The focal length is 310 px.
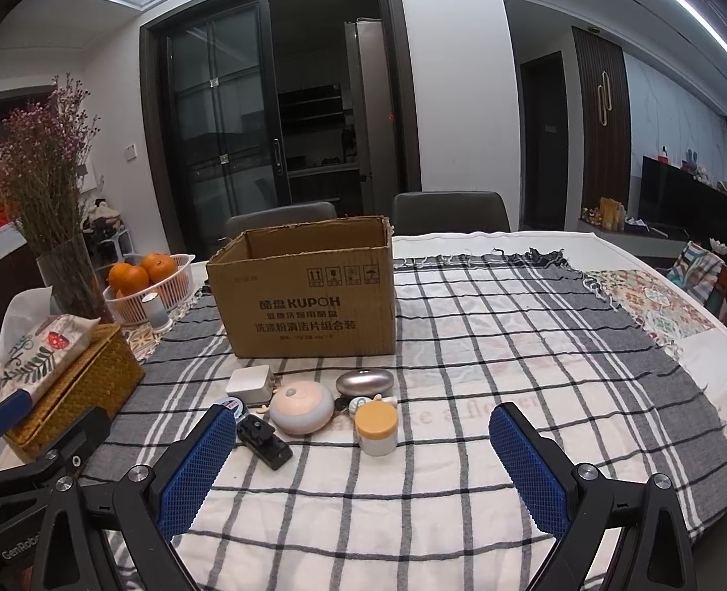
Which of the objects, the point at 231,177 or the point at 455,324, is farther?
the point at 231,177

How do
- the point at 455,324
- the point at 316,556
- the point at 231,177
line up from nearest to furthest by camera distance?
the point at 316,556
the point at 455,324
the point at 231,177

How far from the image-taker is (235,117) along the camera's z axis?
1462 millimetres

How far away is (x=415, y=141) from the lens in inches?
57.61

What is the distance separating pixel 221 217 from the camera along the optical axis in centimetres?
174.8

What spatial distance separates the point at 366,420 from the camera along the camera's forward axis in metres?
0.263

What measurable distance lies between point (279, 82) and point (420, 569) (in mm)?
4054

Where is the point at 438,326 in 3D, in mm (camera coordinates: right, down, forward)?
(111, 46, 450)

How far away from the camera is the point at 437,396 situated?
1.078 ft

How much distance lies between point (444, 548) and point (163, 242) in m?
2.092

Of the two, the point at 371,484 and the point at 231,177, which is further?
the point at 231,177

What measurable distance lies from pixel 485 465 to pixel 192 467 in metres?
0.259

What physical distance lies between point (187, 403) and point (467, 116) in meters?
1.700

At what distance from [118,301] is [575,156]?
3.314 metres

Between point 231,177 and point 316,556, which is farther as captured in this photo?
point 231,177

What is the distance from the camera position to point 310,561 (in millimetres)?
173

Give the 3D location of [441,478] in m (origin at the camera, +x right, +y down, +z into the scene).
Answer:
(0.070, 0.162, 0.236)

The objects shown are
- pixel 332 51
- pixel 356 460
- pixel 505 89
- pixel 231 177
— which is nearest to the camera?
pixel 356 460

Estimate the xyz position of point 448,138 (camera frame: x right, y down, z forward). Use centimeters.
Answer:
(44.5, -83.5, 144.8)

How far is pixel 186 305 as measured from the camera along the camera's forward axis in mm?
601

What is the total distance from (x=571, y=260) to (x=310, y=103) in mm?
3534

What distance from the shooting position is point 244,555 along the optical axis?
0.572ft

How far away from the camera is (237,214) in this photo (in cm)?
174.2
